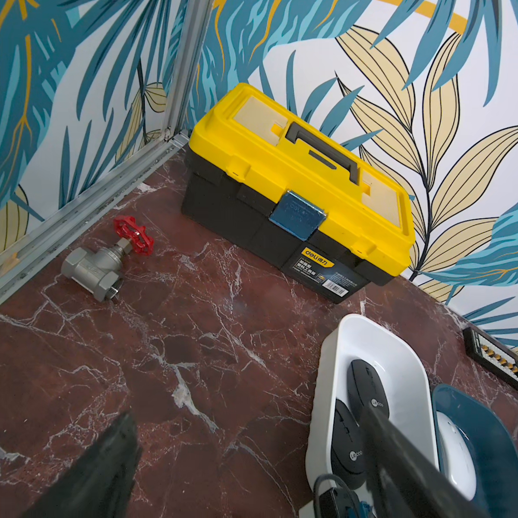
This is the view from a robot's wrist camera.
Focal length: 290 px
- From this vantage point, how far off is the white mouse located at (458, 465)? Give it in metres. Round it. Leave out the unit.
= 0.43
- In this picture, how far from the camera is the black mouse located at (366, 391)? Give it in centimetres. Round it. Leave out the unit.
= 43
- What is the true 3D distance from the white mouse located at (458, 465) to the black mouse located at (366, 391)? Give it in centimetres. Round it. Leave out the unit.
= 17
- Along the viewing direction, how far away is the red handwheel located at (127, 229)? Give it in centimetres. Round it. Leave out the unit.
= 39
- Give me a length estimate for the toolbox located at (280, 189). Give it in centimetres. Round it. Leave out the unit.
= 34
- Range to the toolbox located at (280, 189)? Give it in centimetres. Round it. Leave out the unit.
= 39
